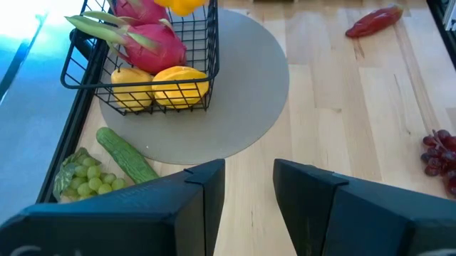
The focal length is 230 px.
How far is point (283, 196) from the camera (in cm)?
9.3
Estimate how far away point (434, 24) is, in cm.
52.9
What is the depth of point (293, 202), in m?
0.08
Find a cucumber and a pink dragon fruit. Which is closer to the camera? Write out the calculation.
Cucumber: pixel (130, 160), depth ≈ 36.7 cm
Pink dragon fruit: pixel (141, 10), depth ≈ 41.3 cm
Compare the depths: 36.7 < 41.3
Closer to the camera: cucumber
